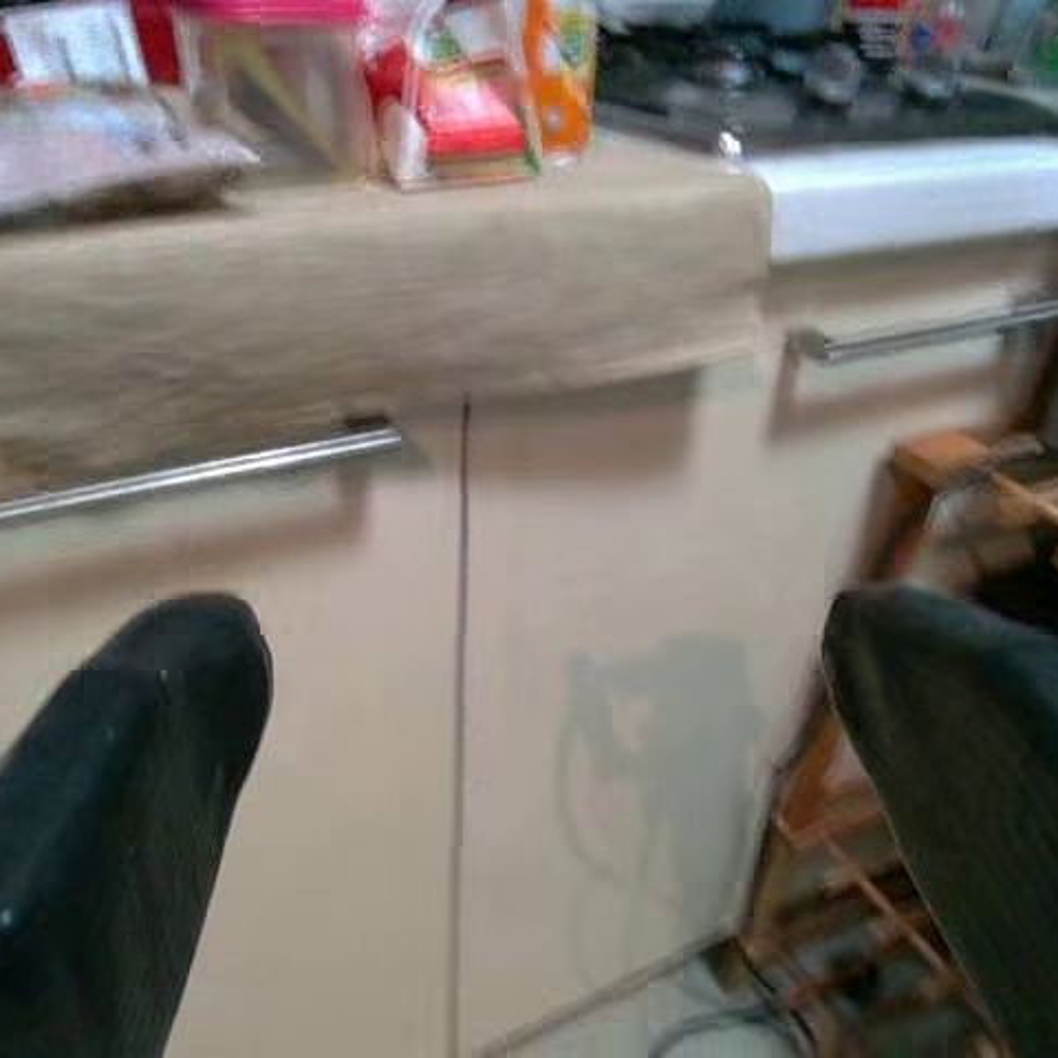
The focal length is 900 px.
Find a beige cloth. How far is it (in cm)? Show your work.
Pixel: (340, 276)
Opposite edges: (336, 183), (376, 407)
Apparent span = sqrt((376 - 336)^2 + (407 - 183)^2) = 228 px
Actual span ≈ 8.0 cm
Distance = focal length * actual span / apparent span = 900 * 8.0 / 228 = 31.6 cm
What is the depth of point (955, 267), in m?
0.467
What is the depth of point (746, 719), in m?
0.643
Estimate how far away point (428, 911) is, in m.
0.612
